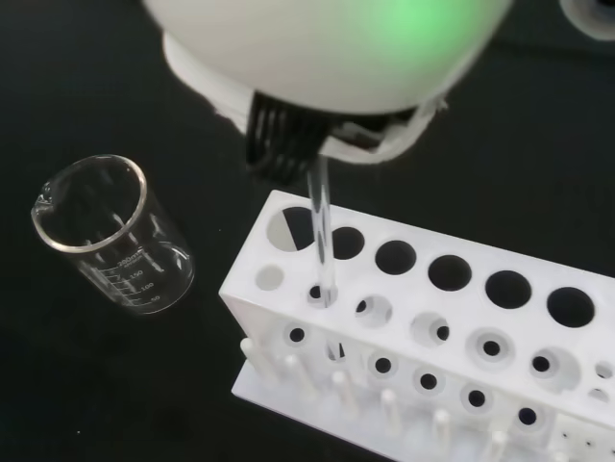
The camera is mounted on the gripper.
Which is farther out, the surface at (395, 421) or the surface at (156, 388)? The surface at (156, 388).
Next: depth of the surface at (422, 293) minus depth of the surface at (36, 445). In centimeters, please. -8.4 centimeters.
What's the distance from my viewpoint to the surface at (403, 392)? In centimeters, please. 35.6 centimeters.
